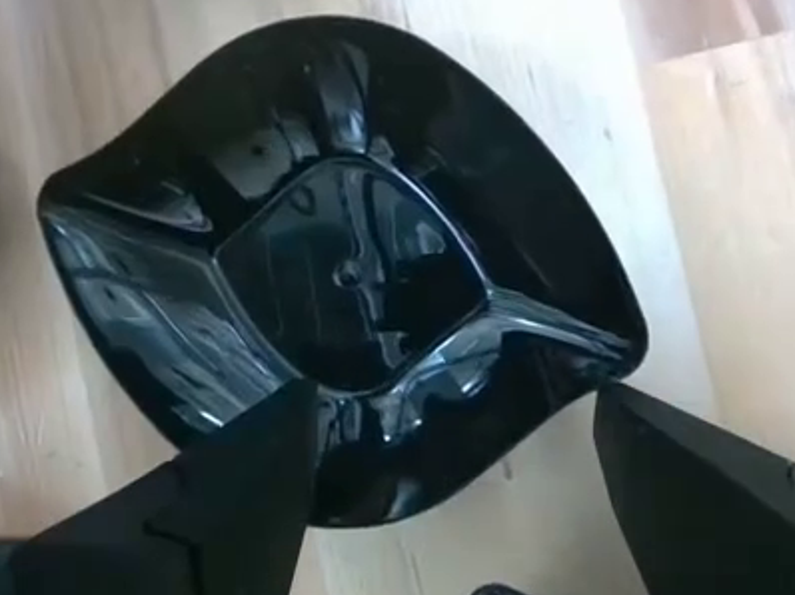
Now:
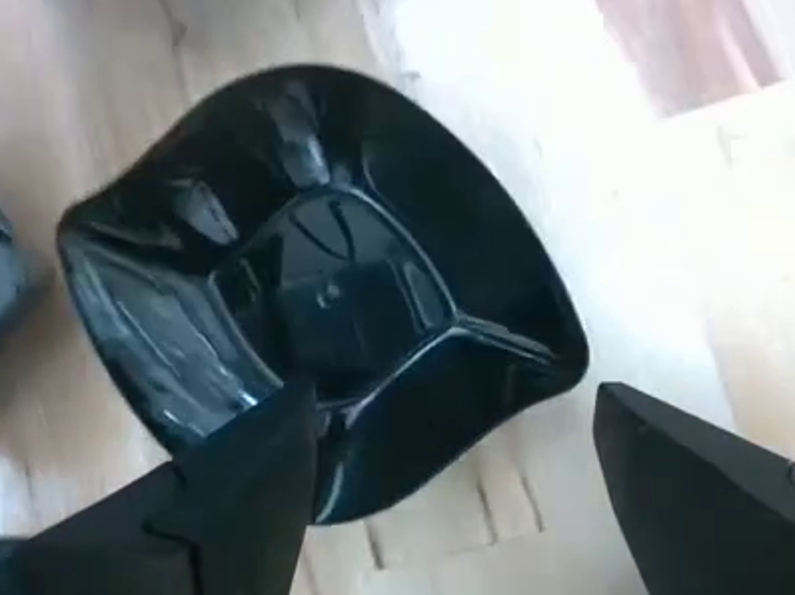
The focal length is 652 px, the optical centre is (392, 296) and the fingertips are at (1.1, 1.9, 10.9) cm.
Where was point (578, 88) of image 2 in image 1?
[577, 19]
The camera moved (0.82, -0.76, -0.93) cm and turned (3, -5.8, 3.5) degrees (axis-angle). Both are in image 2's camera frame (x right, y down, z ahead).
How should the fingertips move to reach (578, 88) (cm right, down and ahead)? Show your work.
Match in image 1: (577, 19)
Lens distortion: small
Corrected for the turn = (577, 19) rotated by (-3, 5.8, -3.5) degrees = (629, 37)
Disparity in x = 629 − 578 = 51 px
Pixels from centre = 629 − 392 = 237 px
Depth = (focal length × move right − pixels from centre × move ahead) / disparity = (652 × 0.82 − 237 × (-0.93)) / 51 = (534.64 − (-220.41)) / 51 = 755.05 / 51 = 14.8 cm
Right of the camera = (x − centre x) × depth / focal length = (578 − 392) × 14.8 / 652 = 4.2 cm
Down from the camera = (y − centre y) × depth / focal length = (88 − 296) × 14.8 / 652 = -4.7 cm
From the fingertips = (right, down, depth) − fingertips = (4.2, -4.7, 14.8) − (1.1, 1.9, 10.9) = (3.1, -6.6, 3.9) cm
Would the fingertips close on that exact spot? no
